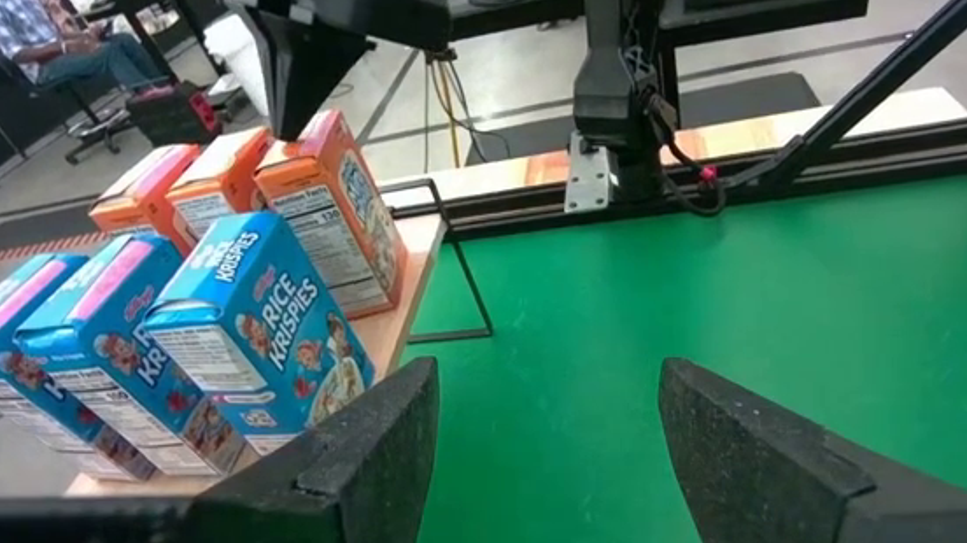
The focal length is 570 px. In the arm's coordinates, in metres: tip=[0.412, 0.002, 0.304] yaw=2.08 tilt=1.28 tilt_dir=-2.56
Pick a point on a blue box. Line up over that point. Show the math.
Blue box: pixel (83, 335)
Going straight down, the gripper lands: below the picture
Offset right in the picture ≈ -0.213 m
Offset up in the picture ≈ 0.111 m
Picture right, in the arm's axes = (cos(yaw), sin(yaw)) = (cos(2.08), sin(2.08)) = (-0.487, 0.873)
Picture up, in the arm's axes = (-sin(yaw), cos(yaw)) = (-0.873, -0.487)
Move = offset right * picture right + offset up * picture up = -0.213 * (-0.487, 0.873) + 0.111 * (-0.873, -0.487) = (0.007, -0.240) m
Target = tip + move = (0.412, 0.002) + (0.007, -0.240) = (0.419, -0.238) m
Length of the move = sqrt(0.007^2 + (-0.240)^2) = 0.240 m
Lined up already (within 0.02 m)? 0.240 >= 0.02, so no
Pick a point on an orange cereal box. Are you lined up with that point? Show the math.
Orange cereal box: pixel (216, 191)
Going straight down, the gripper lands: below the picture
Offset right in the picture ≈ -0.192 m
Offset up in the picture ≈ 0.224 m
Picture right, in the arm's axes = (cos(yaw), sin(yaw)) = (cos(2.08), sin(2.08)) = (-0.487, 0.873)
Picture up, in the arm's axes = (-sin(yaw), cos(yaw)) = (-0.873, -0.487)
Move = offset right * picture right + offset up * picture up = -0.192 * (-0.487, 0.873) + 0.224 * (-0.873, -0.487) = (-0.102, -0.277) m
Target = tip + move = (0.412, 0.002) + (-0.102, -0.277) = (0.310, -0.275) m
Length of the move = sqrt((-0.102)^2 + (-0.277)^2) = 0.295 m
Lined up (within 0.02 m)? 0.295 >= 0.02, so no
